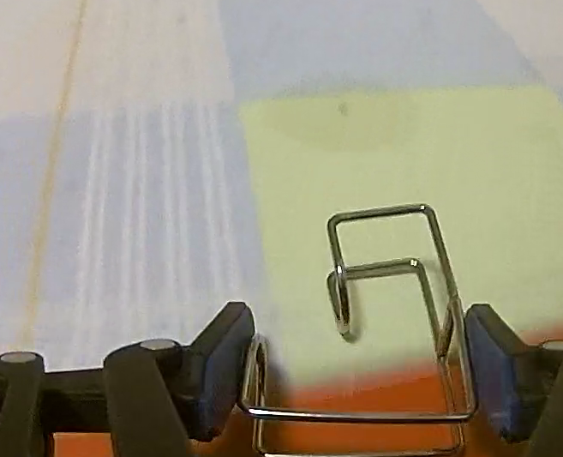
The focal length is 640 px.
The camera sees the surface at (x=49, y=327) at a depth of 185 mm.
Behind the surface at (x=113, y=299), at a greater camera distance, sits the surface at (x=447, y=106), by 74 mm.
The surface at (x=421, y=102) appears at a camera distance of 268 mm.
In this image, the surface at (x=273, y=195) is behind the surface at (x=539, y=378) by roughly 129 mm.
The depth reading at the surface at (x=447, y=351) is 183 mm.
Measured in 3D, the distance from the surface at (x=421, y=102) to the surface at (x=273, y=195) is 86 mm.
